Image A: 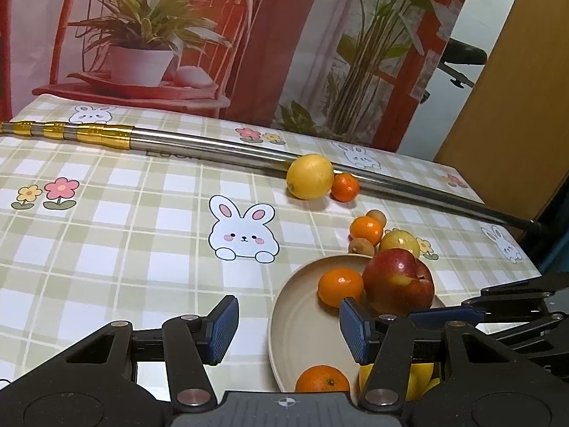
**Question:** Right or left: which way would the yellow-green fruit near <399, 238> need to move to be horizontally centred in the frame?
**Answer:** left

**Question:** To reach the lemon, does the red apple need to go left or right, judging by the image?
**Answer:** left

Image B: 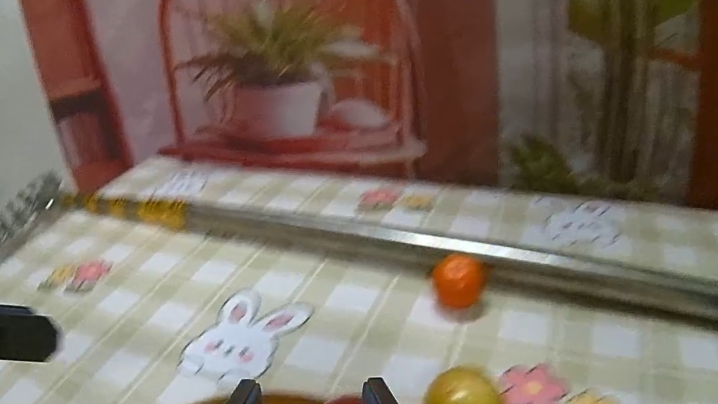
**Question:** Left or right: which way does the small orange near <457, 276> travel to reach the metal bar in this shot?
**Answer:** right

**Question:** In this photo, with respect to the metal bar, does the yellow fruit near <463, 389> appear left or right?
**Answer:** left

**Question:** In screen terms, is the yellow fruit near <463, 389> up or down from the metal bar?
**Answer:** down

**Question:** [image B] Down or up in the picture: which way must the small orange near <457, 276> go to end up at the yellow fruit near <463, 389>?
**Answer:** down

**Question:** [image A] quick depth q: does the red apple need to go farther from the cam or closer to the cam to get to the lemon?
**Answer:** farther

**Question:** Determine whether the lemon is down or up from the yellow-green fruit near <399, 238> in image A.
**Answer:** up

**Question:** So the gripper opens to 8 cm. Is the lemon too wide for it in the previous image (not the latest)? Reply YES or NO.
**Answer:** NO

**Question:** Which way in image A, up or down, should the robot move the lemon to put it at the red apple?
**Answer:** down

